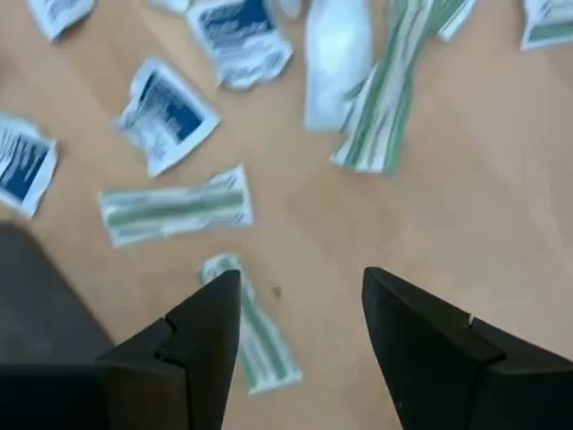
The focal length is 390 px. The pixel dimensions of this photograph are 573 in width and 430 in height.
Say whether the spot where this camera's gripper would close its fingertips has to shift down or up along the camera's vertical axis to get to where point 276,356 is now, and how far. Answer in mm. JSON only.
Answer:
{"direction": "down", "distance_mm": 63}

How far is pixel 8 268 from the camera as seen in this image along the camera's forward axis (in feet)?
0.640

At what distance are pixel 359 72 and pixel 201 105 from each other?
0.081m

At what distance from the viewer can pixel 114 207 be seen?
215mm

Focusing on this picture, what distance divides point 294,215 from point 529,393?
0.162 metres

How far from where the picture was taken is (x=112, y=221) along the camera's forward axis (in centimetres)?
21.7

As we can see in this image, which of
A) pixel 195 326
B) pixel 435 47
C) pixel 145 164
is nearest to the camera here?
pixel 195 326

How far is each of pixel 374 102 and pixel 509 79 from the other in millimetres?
61

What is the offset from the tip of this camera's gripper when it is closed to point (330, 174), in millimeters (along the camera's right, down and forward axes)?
(19, -40, 92)

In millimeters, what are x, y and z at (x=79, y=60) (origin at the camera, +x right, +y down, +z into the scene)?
(-111, -83, 199)

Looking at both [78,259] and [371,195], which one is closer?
[371,195]

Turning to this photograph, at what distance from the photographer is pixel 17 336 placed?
0.177 meters

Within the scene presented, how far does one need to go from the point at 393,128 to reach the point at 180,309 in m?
0.152

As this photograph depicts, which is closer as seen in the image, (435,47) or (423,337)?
(423,337)

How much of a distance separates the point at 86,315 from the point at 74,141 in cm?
10.4

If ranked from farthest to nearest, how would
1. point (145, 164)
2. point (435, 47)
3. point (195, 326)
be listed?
point (145, 164)
point (435, 47)
point (195, 326)

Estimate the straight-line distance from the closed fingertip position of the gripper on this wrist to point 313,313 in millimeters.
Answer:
115

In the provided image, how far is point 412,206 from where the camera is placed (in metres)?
0.202

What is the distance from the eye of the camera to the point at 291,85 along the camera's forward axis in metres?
0.193

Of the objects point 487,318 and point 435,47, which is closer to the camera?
point 435,47

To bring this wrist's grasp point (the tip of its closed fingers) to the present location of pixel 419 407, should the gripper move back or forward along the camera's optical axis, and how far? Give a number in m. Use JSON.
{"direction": "back", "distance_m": 0.033}

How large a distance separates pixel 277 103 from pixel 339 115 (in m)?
0.032

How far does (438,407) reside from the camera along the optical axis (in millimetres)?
70

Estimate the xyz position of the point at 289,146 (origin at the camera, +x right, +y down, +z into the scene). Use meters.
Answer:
(0.001, -0.035, 0.201)

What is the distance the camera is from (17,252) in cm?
20.6

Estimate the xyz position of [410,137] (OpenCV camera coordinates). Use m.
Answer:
(0.060, -0.038, 0.195)

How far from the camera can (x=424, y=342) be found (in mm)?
74
